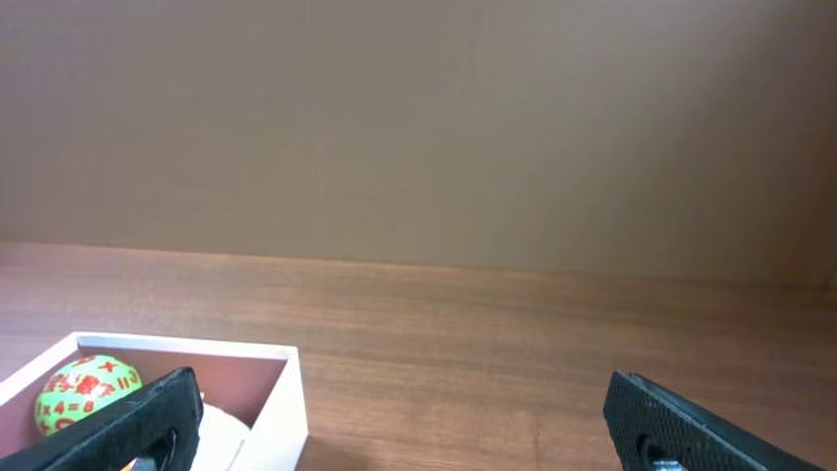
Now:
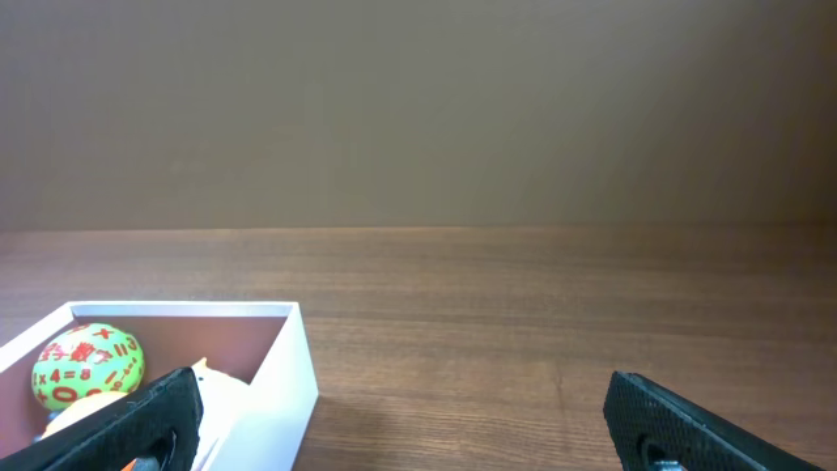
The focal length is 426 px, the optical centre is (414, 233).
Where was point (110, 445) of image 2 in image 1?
on the gripper
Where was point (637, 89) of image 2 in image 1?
[623, 153]
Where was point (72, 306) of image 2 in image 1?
[78, 337]
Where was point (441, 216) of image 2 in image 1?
[433, 256]
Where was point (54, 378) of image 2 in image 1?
[58, 410]
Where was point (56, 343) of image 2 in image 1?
[62, 374]
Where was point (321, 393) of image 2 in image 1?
[310, 433]
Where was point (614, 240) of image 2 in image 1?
[595, 291]
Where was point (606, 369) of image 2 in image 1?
[580, 422]
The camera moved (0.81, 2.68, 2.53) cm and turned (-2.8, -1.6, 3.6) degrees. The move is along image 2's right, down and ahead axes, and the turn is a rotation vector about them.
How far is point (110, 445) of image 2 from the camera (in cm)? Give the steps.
Same point in image 1: it moves with the camera, so can't triangulate
Depth ≈ 6.6 cm
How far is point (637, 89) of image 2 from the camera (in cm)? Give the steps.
Same point in image 1: (623, 153)
Lens distortion: small
Corrected for the turn = (623, 153) rotated by (2.8, 1.6, -3.6) degrees = (634, 116)
Shift in y = 116 - 89 = 27 px
Pixels from centre = 116 - 233 = -117 px
Depth = (focal length * move down - pixels from centre * move ahead) / shift = (426 * 2.68 - (-117) * 2.53) / 27 = (1141.68 - (-296.01)) / 27 = 1437.69 / 27 = 53.2 cm
